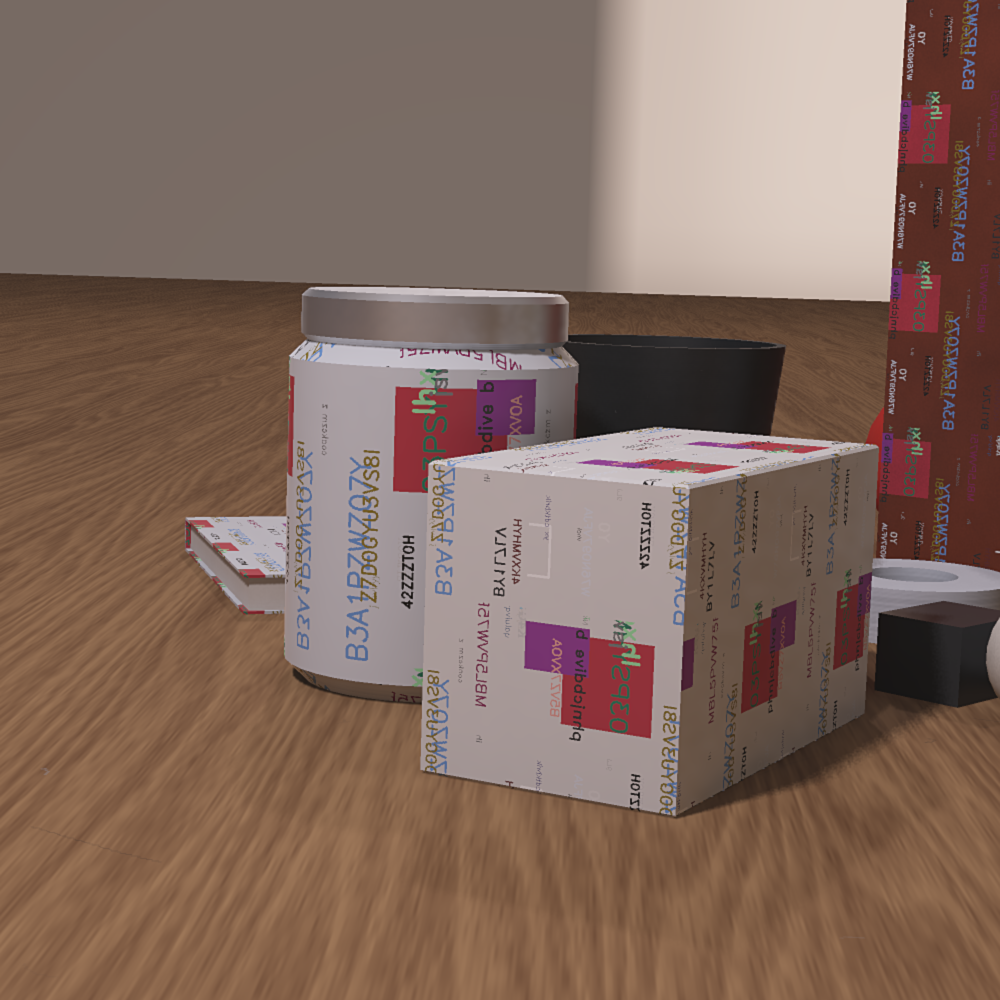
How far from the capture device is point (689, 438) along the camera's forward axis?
1.893 ft

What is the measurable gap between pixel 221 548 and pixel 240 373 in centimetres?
114.1

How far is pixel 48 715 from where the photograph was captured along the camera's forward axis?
556 mm

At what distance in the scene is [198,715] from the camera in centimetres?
56.2

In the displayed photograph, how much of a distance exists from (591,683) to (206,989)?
149 mm

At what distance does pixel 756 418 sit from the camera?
2.186ft

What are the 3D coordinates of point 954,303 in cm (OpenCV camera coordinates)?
(18.1, -7.8, 81.8)

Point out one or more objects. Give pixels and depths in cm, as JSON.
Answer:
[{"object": "jar", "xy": [378, 445], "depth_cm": 57.2}, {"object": "box", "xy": [644, 611], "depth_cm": 47.4}]

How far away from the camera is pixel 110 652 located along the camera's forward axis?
2.103ft

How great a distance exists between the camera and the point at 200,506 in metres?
0.982

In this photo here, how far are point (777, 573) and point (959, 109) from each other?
0.358 metres

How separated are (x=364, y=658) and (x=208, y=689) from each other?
49 mm

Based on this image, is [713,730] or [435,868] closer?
[435,868]

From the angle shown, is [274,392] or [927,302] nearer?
[927,302]

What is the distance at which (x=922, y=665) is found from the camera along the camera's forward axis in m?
0.608

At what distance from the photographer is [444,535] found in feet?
1.637

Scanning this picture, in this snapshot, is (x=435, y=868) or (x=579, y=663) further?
(x=579, y=663)

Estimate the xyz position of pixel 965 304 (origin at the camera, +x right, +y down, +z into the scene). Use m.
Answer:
(0.184, -0.077, 0.815)
